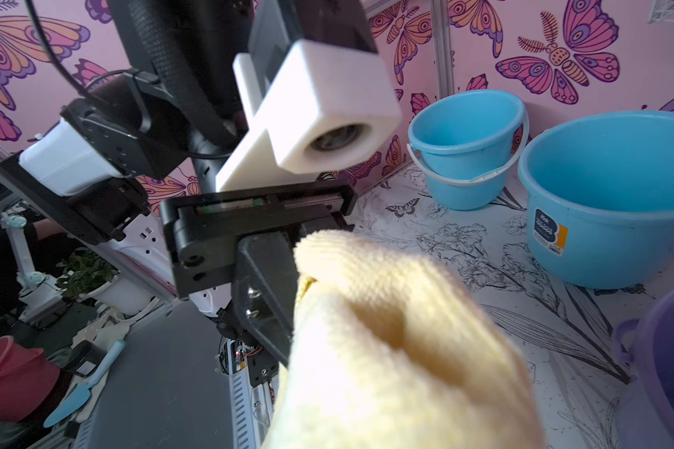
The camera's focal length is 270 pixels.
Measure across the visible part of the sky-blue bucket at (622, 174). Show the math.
True size ≈ 24.2 cm
Opposite edges: (621, 112), (621, 287)
Size in pixels = 287 − 112 = 175 px
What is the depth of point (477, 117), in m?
0.602
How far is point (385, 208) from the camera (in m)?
0.737
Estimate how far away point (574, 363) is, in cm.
37.3
